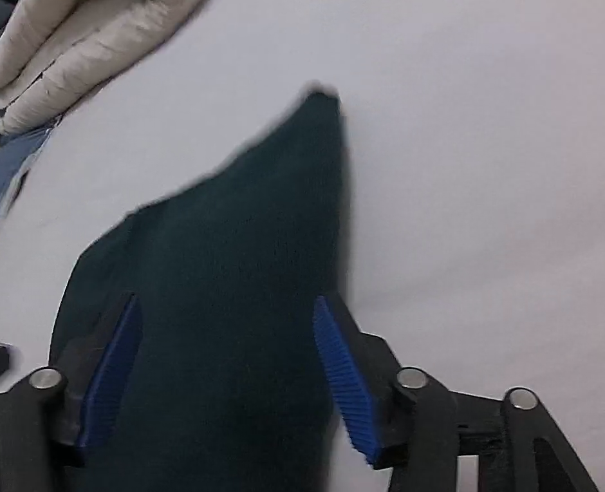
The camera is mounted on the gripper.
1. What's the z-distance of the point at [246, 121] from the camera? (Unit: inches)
I'd estimate 13.7 in.
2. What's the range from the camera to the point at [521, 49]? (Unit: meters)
Maybe 0.214 m.
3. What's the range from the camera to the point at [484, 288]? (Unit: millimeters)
It's 169 mm away.
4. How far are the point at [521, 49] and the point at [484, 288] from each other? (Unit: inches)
Best guess: 6.5 in.
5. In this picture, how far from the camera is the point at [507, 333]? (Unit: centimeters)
15.5 cm or so.
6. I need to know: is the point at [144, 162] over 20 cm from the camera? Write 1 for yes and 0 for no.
1
